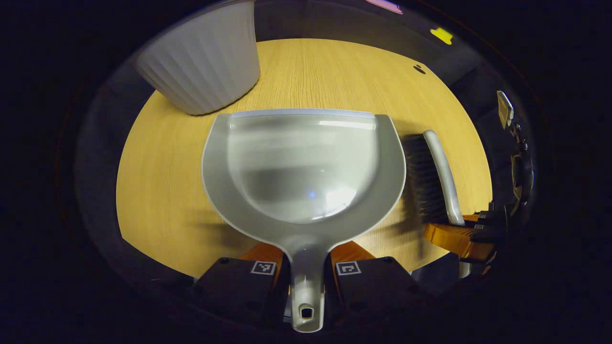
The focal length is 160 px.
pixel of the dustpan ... (306, 162)
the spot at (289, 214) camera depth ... 0.154 metres
